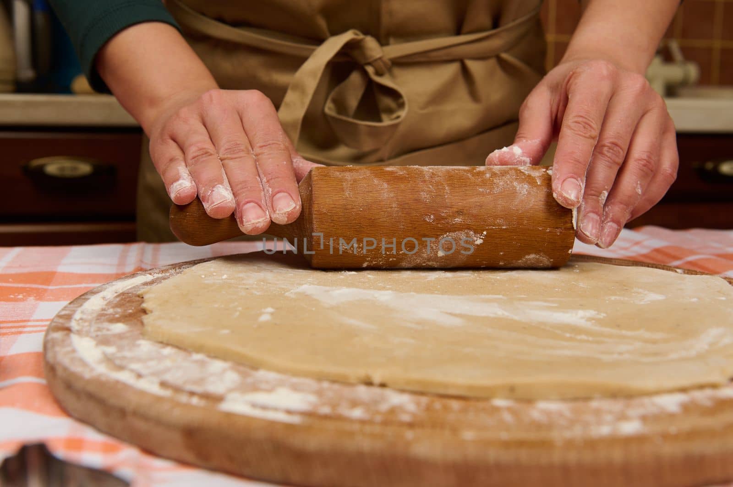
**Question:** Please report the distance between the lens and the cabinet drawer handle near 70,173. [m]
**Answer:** 1.000

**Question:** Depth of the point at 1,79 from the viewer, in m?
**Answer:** 1.122

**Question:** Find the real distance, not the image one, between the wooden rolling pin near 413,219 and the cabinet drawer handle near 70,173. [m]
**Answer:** 0.538

